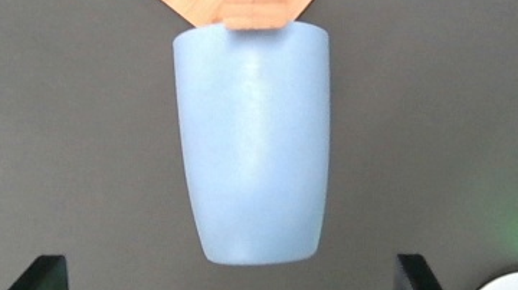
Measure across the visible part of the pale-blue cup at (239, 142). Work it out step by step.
True size ≈ 7.0 cm
Edge pixels: (182, 142), (328, 142)
Size in pixels = 328 − 182 = 146 px
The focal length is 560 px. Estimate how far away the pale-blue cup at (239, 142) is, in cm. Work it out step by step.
Depth = focal length × true size ÷ size in pixels = 560 × 7.0 ÷ 146 = 26.8 cm
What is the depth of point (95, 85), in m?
0.571
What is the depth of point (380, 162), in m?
0.609
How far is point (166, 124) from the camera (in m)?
0.585
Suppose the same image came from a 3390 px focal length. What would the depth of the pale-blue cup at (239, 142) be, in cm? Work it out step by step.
Depth = focal length × true size ÷ size in pixels = 3390 × 7.0 ÷ 146 = 162.5 cm
